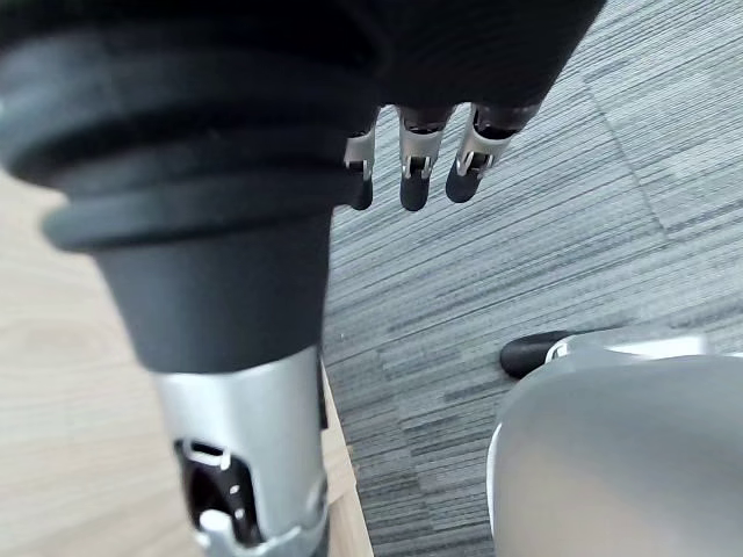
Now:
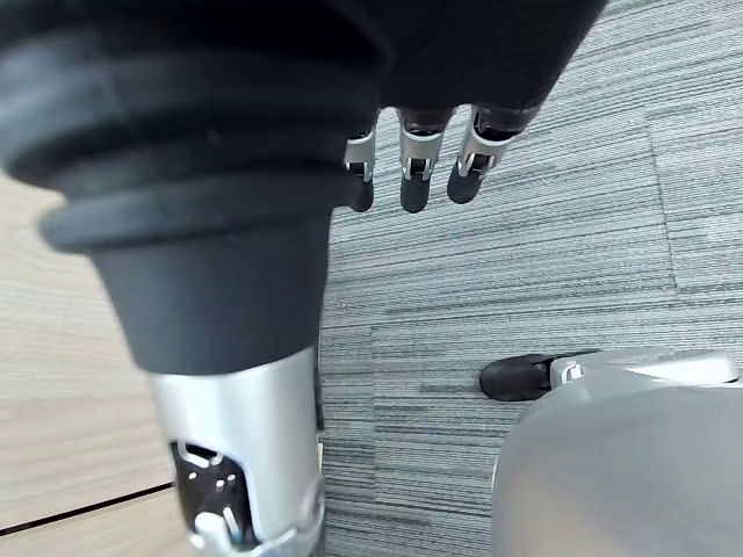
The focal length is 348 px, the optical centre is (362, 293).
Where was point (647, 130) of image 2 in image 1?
[589, 92]
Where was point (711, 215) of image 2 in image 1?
[672, 154]
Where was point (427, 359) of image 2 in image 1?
[444, 365]
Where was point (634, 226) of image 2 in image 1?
[604, 183]
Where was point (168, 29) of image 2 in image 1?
on the gripper
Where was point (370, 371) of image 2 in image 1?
[389, 395]
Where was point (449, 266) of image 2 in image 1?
[438, 267]
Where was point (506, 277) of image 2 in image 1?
[498, 263]
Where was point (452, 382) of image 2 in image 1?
[475, 382]
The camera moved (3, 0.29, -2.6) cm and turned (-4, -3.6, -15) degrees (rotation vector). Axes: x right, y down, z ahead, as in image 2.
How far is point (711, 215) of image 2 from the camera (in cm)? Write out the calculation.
In image 1: (672, 154)
Lens distortion: small
Without the rotation = (672, 154) rotated by (4, 3.6, 15) degrees = (753, 212)
Parallax in x = 753 − 711 = 42 px
Pixels from centre = 753 − 362 = 391 px
Depth = (focal length × move right − pixels from centre × move ahead) ÷ parallax = (348 × 3 − 391 × (-2.6)) ÷ 42 = (1044 − (-1016.6)) ÷ 42 = 2060.6 ÷ 42 = 49.1 cm
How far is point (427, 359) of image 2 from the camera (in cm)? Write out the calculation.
In image 1: (444, 365)
Lens distortion: small
Without the rotation = (444, 365) rotated by (4, 3.6, 15) degrees = (447, 363)
Parallax in x = 447 − 427 = 20 px
Pixels from centre = 447 − 362 = 85 px
Depth = (focal length × move right − pixels from centre × move ahead) ÷ parallax = (348 × 3 − 85 × (-2.6)) ÷ 20 = (1044 − (-221)) ÷ 20 = 1265 ÷ 20 = 63.2 cm
